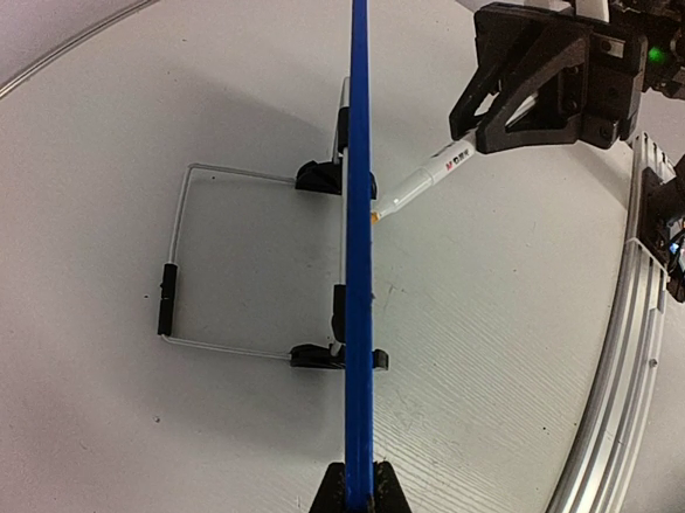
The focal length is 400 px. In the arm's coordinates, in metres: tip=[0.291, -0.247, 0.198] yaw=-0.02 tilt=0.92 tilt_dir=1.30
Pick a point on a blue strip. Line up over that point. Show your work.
Blue strip: pixel (359, 385)
Spot straight below the gripper: (279, 453)
Error right in the image ≈ -0.007 m (measured parallel to the ground, though from here the point appears right of the landing spot)
Error up in the image ≈ 0.021 m
Image right, in the arm's axes = (cos(yaw), sin(yaw)) = (cos(-0.02), sin(-0.02)) = (1.000, -0.020)
Image up, in the arm's axes = (-sin(yaw), cos(yaw)) = (0.020, 1.000)
Move = error right × image right + error up × image up = -0.007 × (1.000, -0.020) + 0.021 × (0.020, 1.000) = (-0.007, 0.021) m
Target = tip + move = (0.291, -0.247) + (-0.007, 0.021) = (0.284, -0.226) m
Distance to move = √((-0.007)² + 0.021²) = 0.022 m
Already lined up (within 0.02 m)? 0.022 ≥ 0.02, so no
